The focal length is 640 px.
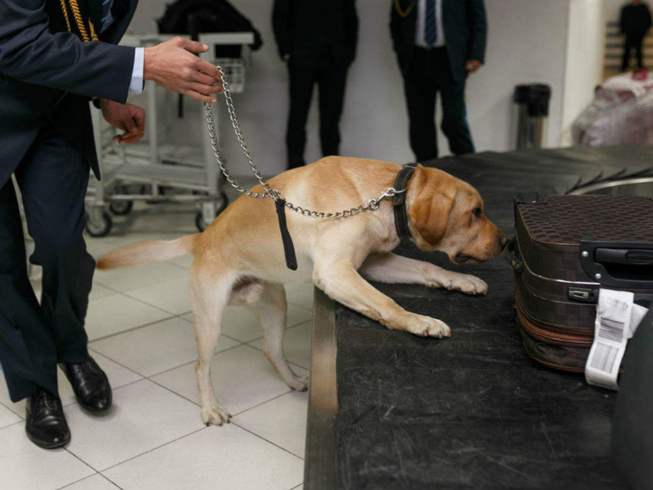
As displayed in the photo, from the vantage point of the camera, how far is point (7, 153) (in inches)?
63.6

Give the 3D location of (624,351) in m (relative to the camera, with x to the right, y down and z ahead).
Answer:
(0.57, 0.20, 1.23)

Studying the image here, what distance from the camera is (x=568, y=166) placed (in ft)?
11.8

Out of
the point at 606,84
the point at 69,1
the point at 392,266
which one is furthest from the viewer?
the point at 606,84

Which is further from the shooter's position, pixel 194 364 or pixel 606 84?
pixel 606 84

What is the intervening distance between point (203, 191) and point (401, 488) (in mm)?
3758

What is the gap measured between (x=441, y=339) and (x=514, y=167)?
2.24m

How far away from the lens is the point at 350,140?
19.5 feet

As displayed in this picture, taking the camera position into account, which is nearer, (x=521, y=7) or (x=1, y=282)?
(x=1, y=282)

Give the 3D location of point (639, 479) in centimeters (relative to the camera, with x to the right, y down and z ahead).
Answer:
(46, 34, 94)

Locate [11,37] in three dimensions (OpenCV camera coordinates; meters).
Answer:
(-0.73, -0.48, 1.47)

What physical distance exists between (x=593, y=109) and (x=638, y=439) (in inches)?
193

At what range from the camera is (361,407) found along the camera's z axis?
1228mm

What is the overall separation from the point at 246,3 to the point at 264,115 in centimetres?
97

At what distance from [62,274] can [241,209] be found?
1.75ft

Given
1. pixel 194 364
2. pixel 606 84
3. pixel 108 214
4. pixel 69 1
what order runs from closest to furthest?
pixel 69 1
pixel 194 364
pixel 108 214
pixel 606 84

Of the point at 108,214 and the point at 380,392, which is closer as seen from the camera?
the point at 380,392

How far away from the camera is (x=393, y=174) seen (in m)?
1.79

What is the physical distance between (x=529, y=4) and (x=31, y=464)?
5.34 metres

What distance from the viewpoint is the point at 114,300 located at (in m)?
2.99

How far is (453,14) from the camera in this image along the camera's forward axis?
4.15 metres

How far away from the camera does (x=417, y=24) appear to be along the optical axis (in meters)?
4.21

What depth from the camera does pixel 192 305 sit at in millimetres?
1902
